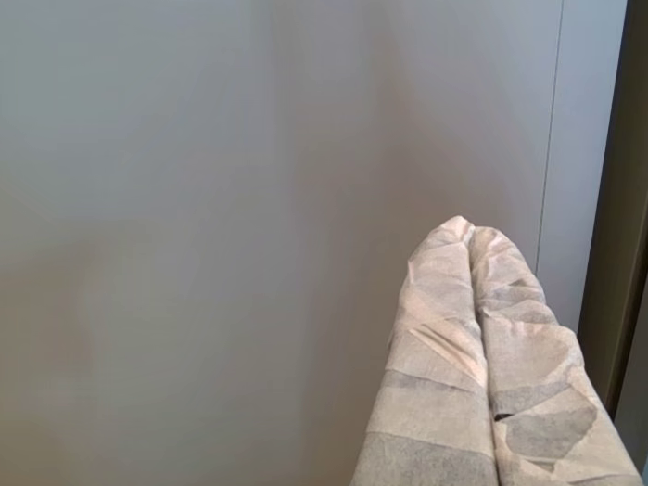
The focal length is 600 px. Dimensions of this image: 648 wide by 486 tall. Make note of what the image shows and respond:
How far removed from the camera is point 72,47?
30.0 centimetres

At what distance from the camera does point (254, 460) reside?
0.461m

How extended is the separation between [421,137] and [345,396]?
8.30 inches

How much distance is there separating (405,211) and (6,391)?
0.263 meters

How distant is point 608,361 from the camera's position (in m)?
0.599

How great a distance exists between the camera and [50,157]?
0.316 meters

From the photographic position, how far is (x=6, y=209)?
318 mm

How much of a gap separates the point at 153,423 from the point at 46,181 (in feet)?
0.569

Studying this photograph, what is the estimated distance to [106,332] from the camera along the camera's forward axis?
1.203 feet

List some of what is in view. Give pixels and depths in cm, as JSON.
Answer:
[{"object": "white cabinet door", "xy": [193, 214], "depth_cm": 35.8}]

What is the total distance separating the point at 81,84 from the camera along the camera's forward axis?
30.8 cm

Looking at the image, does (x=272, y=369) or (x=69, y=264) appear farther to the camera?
(x=272, y=369)

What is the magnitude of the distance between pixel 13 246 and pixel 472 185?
11.47 inches

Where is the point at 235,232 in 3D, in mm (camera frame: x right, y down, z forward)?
(-51, -6, 374)

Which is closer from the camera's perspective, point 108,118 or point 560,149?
point 108,118

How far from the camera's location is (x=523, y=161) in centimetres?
45.5

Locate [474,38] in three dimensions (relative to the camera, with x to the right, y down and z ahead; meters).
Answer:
(0.098, -0.133, 0.389)

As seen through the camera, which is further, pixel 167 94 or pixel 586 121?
pixel 586 121
